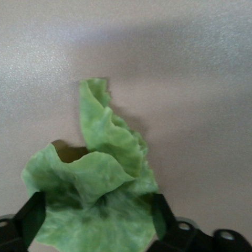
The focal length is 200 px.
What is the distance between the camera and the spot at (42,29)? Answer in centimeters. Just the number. 12.1
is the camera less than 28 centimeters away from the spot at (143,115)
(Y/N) Y
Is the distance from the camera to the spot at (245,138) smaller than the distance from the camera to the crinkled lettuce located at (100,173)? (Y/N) N
